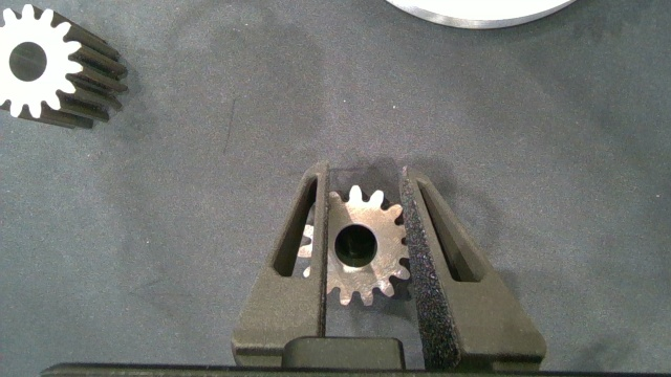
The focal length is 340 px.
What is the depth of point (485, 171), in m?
0.14
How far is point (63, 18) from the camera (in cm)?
12.5
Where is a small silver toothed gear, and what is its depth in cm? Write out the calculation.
Location: (365, 246)
Endpoints: (368, 199), (368, 305)
Size in pixels = 305 - 199 = 106 px
True size ≈ 3.6 cm
Distance = focal length · true size / size in pixels = 340 · 3.6 / 106 = 11.5 cm
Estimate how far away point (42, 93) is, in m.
0.12
